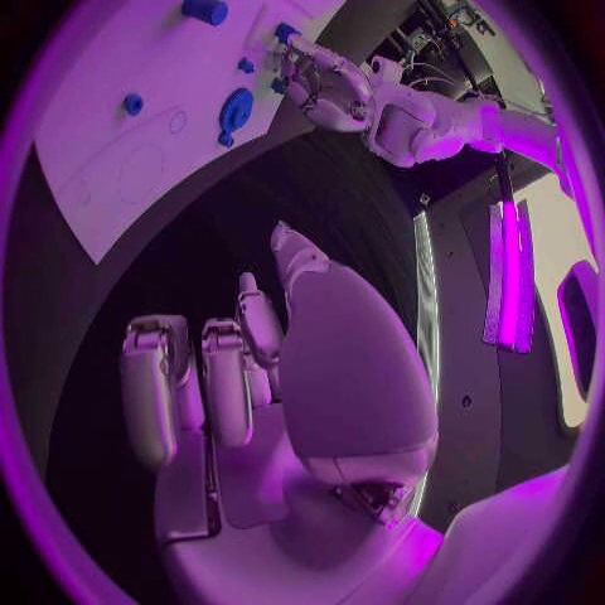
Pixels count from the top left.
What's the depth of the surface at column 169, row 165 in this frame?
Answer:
156 mm, roughly.
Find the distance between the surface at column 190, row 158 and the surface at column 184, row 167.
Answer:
Close to 14 mm.
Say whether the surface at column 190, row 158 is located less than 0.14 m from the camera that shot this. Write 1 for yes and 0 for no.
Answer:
0
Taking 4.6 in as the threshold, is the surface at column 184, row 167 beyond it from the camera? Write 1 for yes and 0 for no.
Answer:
1
